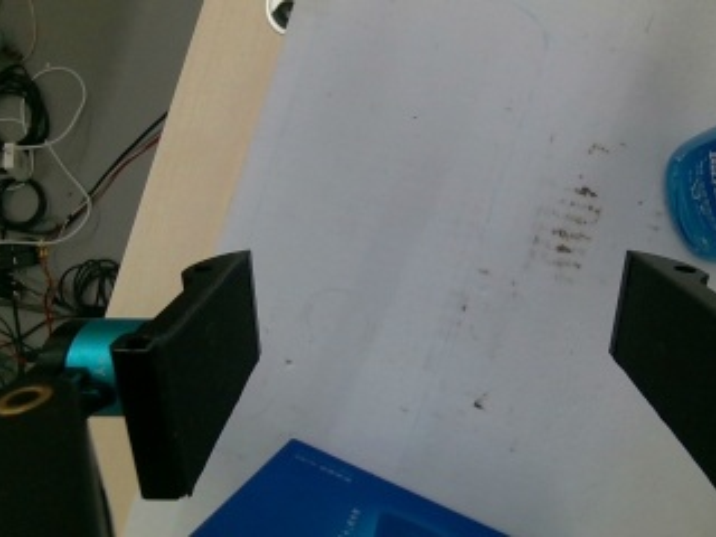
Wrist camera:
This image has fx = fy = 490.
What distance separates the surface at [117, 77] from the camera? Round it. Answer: The surface at [117, 77] appears at a camera distance of 120cm.
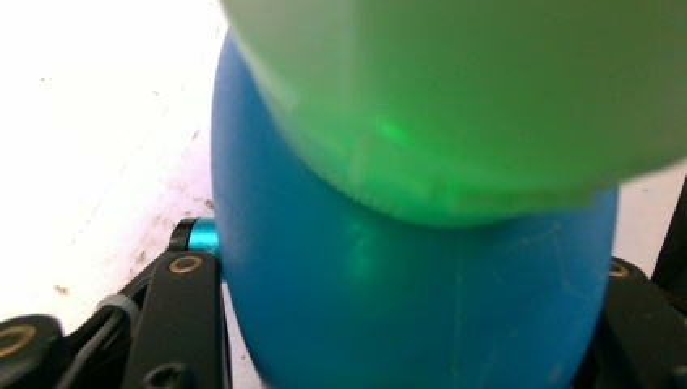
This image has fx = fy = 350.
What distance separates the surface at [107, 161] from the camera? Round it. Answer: The surface at [107, 161] appears at a camera distance of 21cm.
